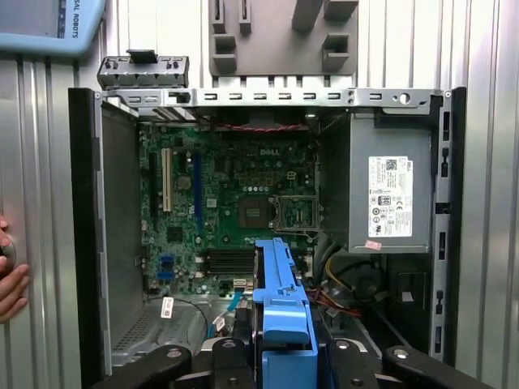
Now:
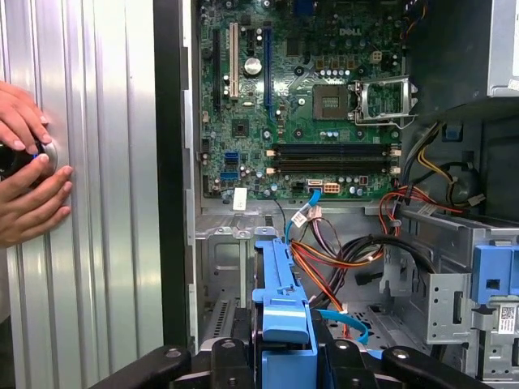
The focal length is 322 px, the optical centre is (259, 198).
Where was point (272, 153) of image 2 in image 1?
[202, 257]
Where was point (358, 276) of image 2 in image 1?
hidden
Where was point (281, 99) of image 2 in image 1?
[210, 210]
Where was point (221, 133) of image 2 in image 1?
[158, 238]
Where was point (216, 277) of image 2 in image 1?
hidden
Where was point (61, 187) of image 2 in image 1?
[17, 284]
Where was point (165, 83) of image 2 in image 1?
[82, 250]
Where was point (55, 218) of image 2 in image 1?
[13, 310]
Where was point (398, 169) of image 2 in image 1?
[310, 273]
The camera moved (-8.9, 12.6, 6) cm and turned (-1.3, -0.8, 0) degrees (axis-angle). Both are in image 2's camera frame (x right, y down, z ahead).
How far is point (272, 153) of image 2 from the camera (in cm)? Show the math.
Same point in image 1: (202, 257)
Lens distortion: small
Without the rotation = (202, 257) rotated by (1.3, 0.8, 0) degrees = (207, 249)
Parallax in y = 249 - 153 = 96 px
Pixels from centre = 249 - 198 = 51 px
Depth = (focal length × move down - pixels from centre × move ahead) / parallax = (322 × 12.6 - 51 × 6) / 96 = (4057.2 - 306) / 96 = 3751.2 / 96 = 39.1 cm
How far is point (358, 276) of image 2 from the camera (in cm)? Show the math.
Same point in image 1: hidden, so can't triangulate
Depth ≈ 42.4 cm
